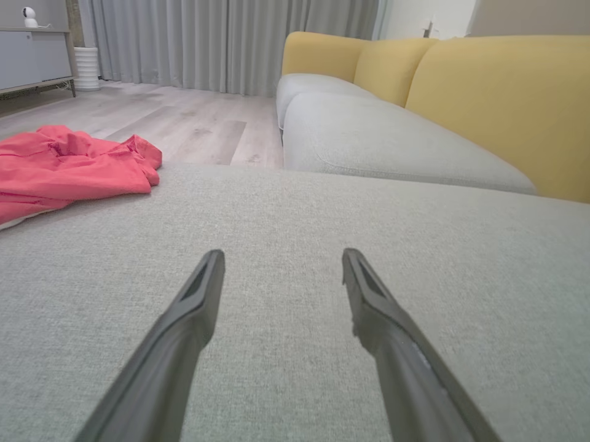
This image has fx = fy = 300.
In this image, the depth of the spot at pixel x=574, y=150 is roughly 68.5 cm.
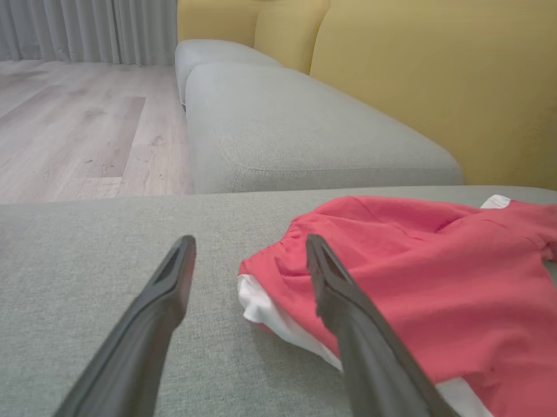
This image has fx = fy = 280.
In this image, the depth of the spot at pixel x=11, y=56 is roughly 254.9 cm.
